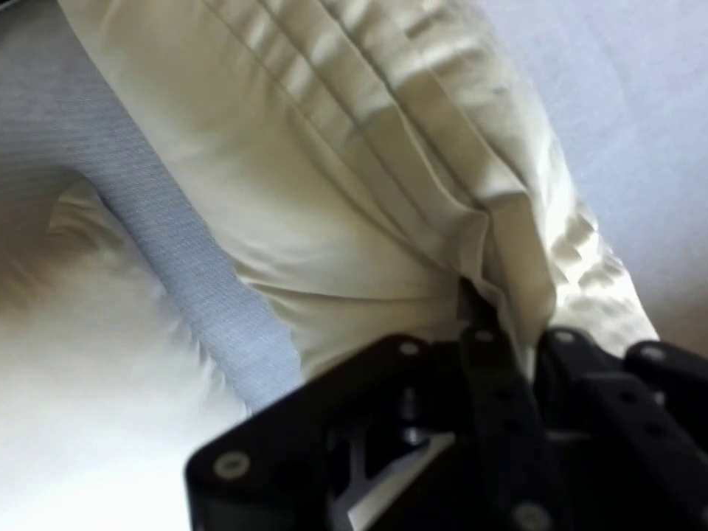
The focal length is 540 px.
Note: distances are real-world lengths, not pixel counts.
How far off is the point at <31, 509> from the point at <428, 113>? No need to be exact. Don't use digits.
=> seventeen inches
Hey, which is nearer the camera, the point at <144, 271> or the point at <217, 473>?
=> the point at <217, 473>
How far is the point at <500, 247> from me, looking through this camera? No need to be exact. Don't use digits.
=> five inches
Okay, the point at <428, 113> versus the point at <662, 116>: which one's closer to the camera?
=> the point at <428, 113>
